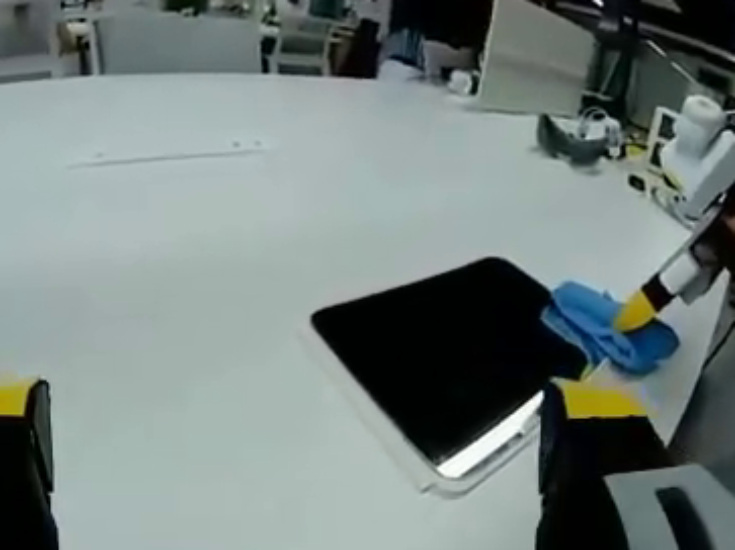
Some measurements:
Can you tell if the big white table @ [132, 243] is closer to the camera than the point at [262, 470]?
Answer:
no
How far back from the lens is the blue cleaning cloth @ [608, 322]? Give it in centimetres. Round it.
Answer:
33 cm
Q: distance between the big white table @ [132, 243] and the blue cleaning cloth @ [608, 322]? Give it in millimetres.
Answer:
428 mm
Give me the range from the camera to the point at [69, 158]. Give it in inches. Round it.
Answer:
18 in
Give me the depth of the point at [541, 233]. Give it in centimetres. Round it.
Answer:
53 cm
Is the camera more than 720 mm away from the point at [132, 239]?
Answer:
no
